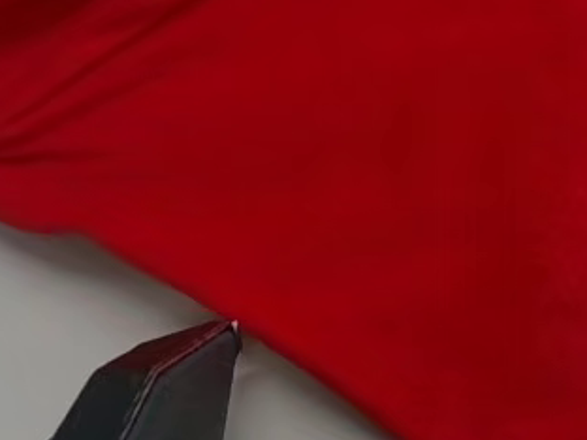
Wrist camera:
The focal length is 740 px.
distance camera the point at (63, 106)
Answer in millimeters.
134 millimetres
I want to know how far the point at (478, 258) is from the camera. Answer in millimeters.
96 millimetres
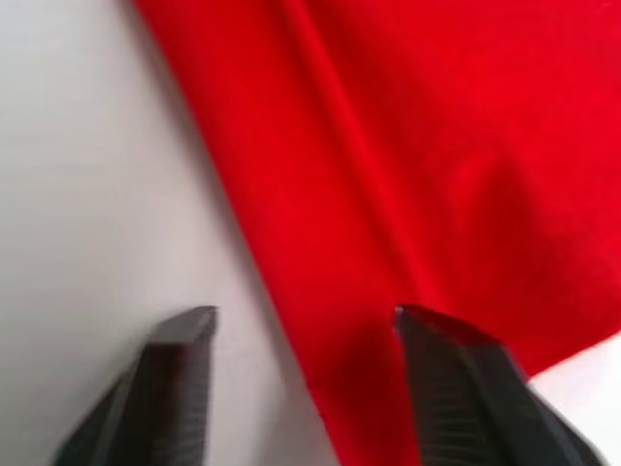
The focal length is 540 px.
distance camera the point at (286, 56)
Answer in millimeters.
111 millimetres
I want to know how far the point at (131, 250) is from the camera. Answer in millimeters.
97 millimetres
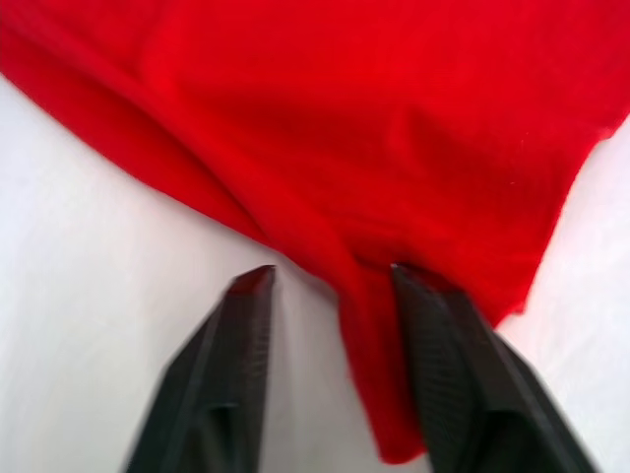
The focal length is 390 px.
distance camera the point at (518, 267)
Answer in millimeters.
88 millimetres
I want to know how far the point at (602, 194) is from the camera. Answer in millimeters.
96 millimetres
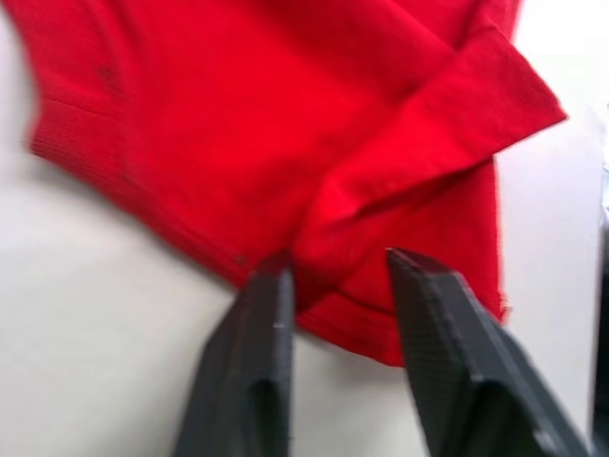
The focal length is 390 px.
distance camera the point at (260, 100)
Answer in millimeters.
113 millimetres
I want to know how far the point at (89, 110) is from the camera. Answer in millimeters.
86 millimetres
